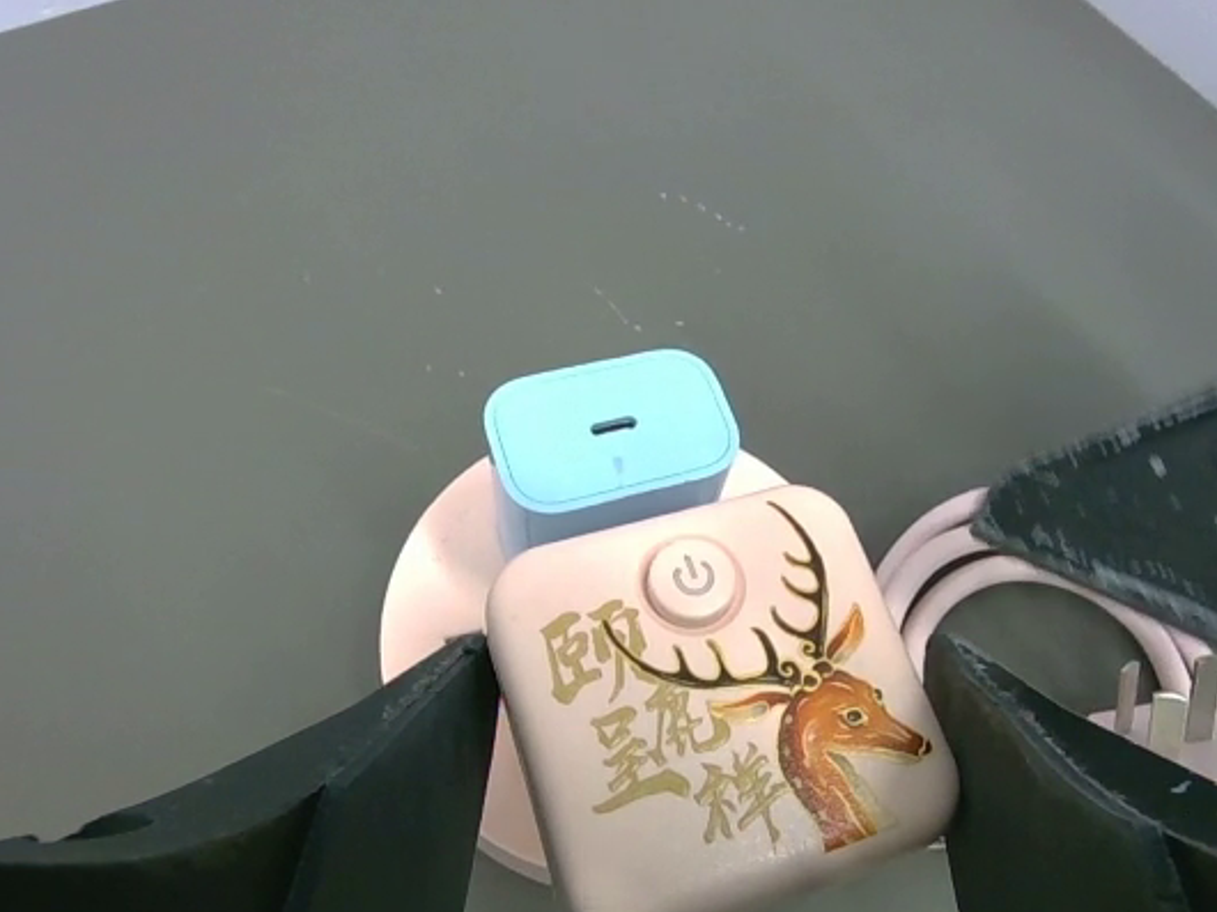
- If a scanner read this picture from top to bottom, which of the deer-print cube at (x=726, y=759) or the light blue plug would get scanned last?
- the deer-print cube
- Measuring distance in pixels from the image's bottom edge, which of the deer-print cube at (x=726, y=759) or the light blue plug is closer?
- the deer-print cube
